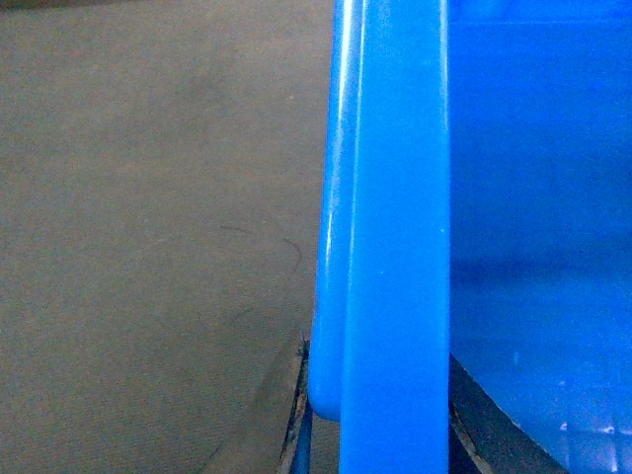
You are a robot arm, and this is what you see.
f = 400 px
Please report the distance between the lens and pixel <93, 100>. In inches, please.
24.1
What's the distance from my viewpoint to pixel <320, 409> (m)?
0.073
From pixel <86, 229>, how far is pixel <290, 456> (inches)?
18.9
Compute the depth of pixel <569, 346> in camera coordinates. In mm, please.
208
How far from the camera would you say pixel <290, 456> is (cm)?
6.2
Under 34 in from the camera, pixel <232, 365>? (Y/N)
Y
